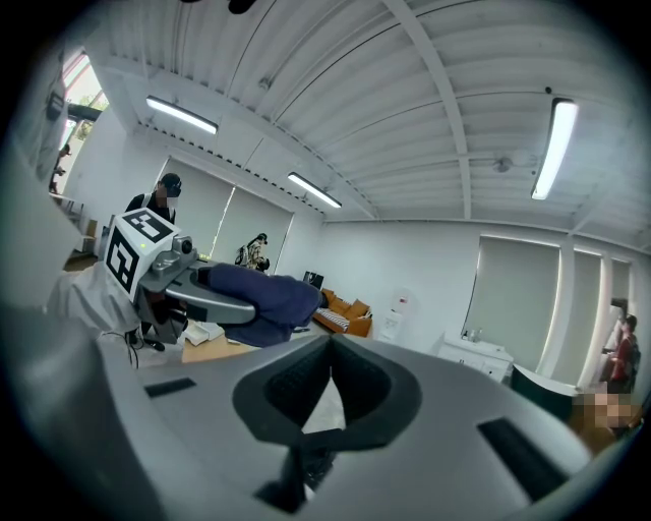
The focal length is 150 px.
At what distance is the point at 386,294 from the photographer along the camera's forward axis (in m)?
2.913

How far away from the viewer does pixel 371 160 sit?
6.057ft

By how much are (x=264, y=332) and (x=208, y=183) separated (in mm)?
4203

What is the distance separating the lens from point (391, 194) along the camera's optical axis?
2.547 m

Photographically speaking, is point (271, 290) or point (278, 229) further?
point (278, 229)

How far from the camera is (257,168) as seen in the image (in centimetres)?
275.5

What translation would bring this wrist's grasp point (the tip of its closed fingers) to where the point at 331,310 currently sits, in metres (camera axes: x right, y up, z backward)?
(-0.025, -1.112, -3.252)

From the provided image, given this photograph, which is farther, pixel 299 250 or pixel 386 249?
pixel 299 250

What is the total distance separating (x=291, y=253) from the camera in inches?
165.58

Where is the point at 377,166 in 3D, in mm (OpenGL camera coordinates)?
(642, 1320, -1932)

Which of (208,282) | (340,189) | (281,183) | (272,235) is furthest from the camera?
(272,235)

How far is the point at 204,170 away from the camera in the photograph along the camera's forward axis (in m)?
2.583

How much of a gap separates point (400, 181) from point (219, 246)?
3985mm

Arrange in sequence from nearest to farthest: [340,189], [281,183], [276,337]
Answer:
[276,337], [340,189], [281,183]

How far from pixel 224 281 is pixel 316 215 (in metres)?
4.605

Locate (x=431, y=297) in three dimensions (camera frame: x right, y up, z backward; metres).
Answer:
(1.707, -0.659, -2.331)

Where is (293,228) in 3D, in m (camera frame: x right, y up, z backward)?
(-1.095, 0.870, -4.175)

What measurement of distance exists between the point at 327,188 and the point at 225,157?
2274 millimetres

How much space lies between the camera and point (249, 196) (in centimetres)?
340.1

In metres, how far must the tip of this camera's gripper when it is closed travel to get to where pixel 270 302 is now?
0.087

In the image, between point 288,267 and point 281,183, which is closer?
point 281,183

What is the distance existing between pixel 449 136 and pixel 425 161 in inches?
17.94

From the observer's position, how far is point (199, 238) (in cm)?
286.8

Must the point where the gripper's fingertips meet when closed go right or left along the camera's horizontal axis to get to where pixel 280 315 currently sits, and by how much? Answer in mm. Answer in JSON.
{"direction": "left", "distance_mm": 55}

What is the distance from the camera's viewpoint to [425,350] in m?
2.132

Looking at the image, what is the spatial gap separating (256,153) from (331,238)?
2.807m

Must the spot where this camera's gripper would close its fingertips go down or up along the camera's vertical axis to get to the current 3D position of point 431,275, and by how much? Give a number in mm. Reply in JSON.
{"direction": "down", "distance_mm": 228}
